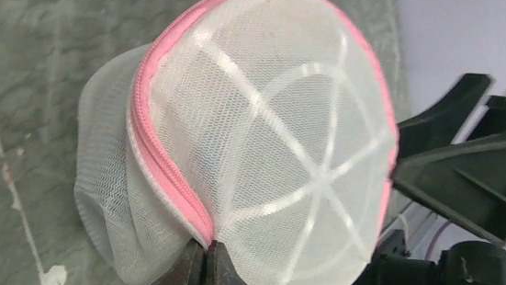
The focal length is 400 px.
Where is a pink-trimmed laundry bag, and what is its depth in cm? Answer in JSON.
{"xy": [238, 144], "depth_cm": 14.5}
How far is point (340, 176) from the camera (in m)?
0.18
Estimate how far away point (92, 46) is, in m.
0.22
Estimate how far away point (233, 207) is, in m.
0.15
